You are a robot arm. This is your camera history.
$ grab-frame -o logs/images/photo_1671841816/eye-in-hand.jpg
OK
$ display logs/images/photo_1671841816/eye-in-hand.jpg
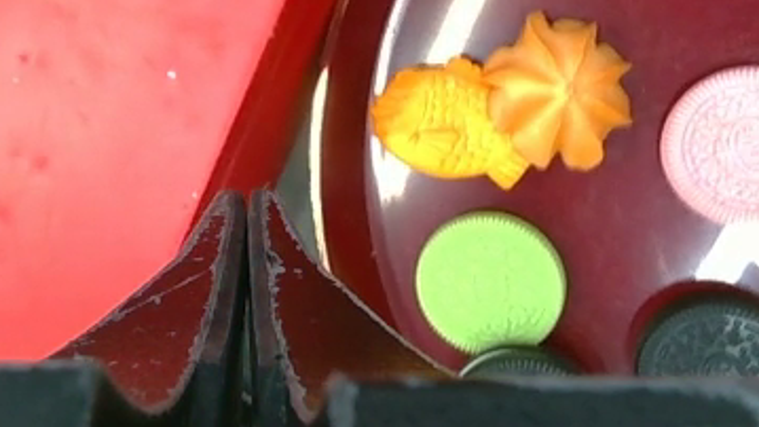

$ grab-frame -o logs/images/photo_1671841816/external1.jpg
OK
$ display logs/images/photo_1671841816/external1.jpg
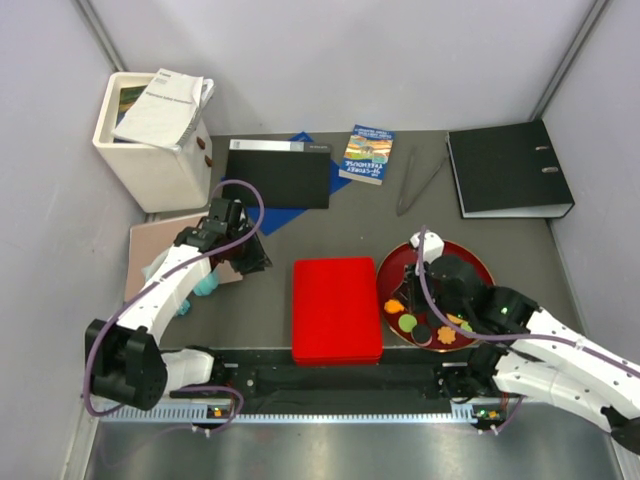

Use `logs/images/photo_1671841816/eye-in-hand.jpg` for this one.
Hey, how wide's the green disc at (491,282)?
45 millimeters

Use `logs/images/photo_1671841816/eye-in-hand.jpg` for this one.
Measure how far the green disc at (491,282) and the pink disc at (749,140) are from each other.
83 millimeters

